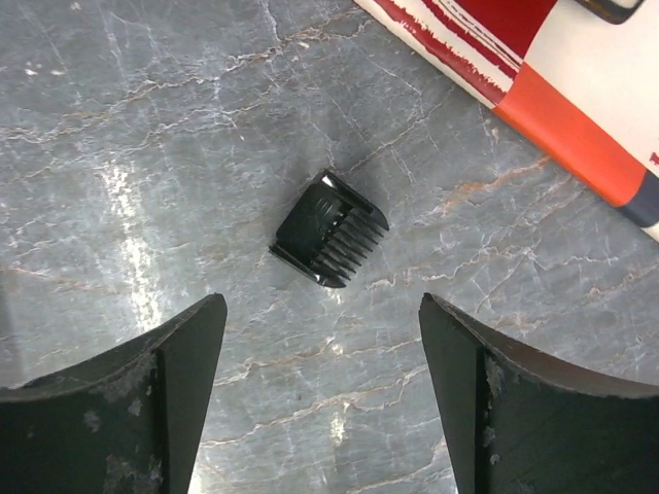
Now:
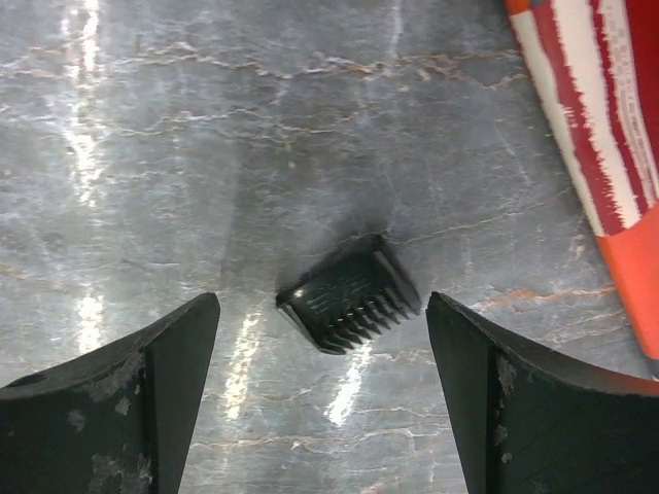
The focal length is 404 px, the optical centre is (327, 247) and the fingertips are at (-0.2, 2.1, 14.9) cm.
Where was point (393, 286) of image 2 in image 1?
[356, 208]
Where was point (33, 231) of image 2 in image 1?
[86, 246]
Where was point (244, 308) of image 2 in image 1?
[250, 268]
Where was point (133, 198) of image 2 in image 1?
[144, 198]
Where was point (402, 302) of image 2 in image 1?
[370, 220]
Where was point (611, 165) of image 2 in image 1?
[460, 49]
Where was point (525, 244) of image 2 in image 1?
[446, 142]
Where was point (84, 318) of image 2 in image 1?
[136, 313]
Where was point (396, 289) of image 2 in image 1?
[360, 210]
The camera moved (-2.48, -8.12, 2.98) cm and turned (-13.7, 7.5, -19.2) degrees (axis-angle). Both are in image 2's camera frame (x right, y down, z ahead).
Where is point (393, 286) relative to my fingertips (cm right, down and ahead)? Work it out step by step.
In image 1: (356, 208)
Lens distortion: small
Corrected for the turn = (356, 208) rotated by (13.7, -7.5, 19.2) degrees = (332, 112)
Parallax in y = 112 - 286 = -174 px
Pixels from centre = 112 - 247 = -135 px
Depth = (focal length * move down - pixels from centre * move ahead) / parallax = (404 * (-8.12) - (-135) * 2.98) / (-174) = (-3280.48 - (-402.3)) / (-174) = -2878.18 / (-174) = 16.5 cm
Right of the camera = (x - centre x) * depth / focal length = (393 - 327) * 16.5 / 404 = 2.7 cm
Down from the camera = (y - centre y) * depth / focal length = (286 - 247) * 16.5 / 404 = 1.6 cm
From the fingertips = (right, down, depth) - fingertips = (2.7, 1.6, 16.5) - (-0.2, 2.1, 14.9) = (2.9, -0.5, 1.6) cm
Would closing now pinch that exact spot? maybe
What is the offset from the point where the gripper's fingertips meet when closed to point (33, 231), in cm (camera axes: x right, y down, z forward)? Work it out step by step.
In image 1: (86, 246)
Lens distortion: small
Corrected for the turn = (86, 246) rotated by (13.7, -7.5, 19.2) degrees = (25, 41)
Parallax in y = 41 - 231 = -190 px
Pixels from centre = 41 - 247 = -206 px
Depth = (focal length * move down - pixels from centre * move ahead) / parallax = (404 * (-8.12) - (-206) * 2.98) / (-190) = (-3280.48 - (-613.88)) / (-190) = -2666.6 / (-190) = 14.0 cm
Right of the camera = (x - centre x) * depth / focal length = (33 - 327) * 14.0 / 404 = -10.2 cm
Down from the camera = (y - centre y) * depth / focal length = (231 - 247) * 14.0 / 404 = -0.6 cm
From the fingertips = (right, down, depth) - fingertips = (-10.2, -0.6, 14.0) - (-0.2, 2.1, 14.9) = (-10.0, -2.7, -0.9) cm
Would closing now pinch that exact spot? no
